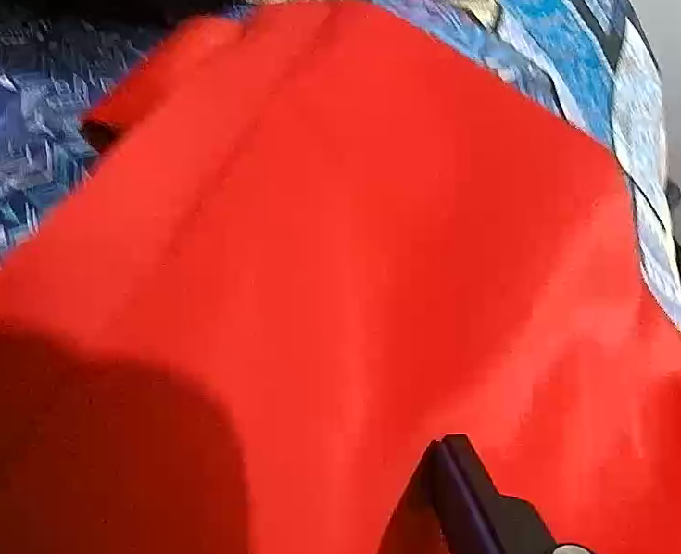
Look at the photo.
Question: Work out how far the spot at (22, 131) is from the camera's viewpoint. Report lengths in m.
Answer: 0.138

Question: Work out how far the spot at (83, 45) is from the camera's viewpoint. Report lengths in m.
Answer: 0.165

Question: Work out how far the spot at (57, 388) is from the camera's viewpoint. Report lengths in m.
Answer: 0.088

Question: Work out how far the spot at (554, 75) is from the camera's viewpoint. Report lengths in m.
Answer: 0.320

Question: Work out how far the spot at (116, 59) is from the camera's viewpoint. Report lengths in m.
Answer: 0.171

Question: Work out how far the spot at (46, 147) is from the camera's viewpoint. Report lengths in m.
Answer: 0.137

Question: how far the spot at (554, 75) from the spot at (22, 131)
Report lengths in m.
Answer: 0.300

